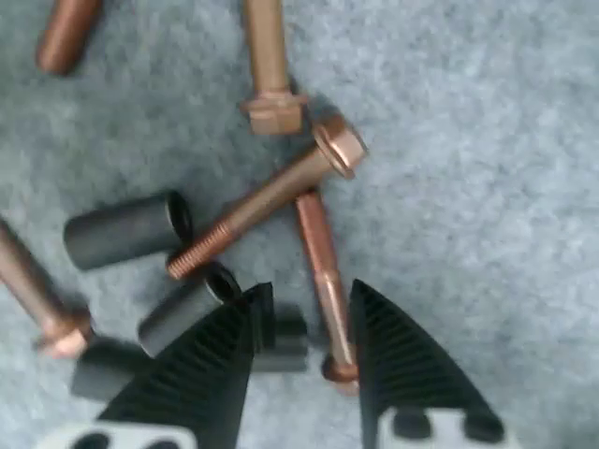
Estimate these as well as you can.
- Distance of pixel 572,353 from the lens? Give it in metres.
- Around 0.172 m.
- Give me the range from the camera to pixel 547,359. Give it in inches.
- 6.8 in from the camera.
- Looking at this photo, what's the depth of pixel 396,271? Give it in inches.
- Roughly 5.6 in.
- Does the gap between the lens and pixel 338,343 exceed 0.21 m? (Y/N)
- N.
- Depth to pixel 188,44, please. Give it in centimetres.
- Roughly 10.2 cm from the viewpoint.
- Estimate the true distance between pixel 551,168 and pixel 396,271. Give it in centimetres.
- I'd say 5.5 cm.
